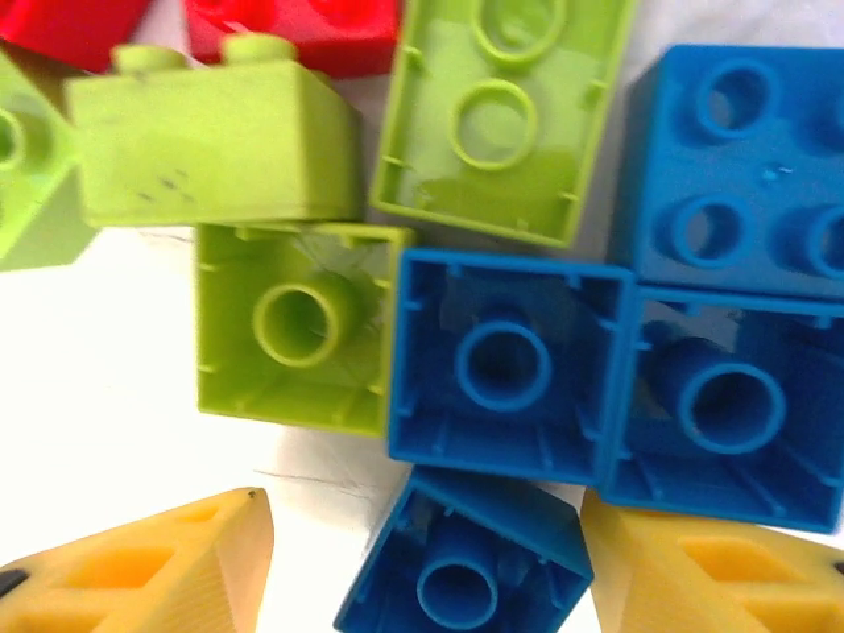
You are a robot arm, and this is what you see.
If x increases rightward in the image, is the image x of the blue brick located at (508, 355) minus the image x of the green brick located at (306, 363) negative or positive?
Positive
To tow the green brick located at (306, 363) over to the blue brick located at (508, 355), which way should the robot drag it, right or left?
Right
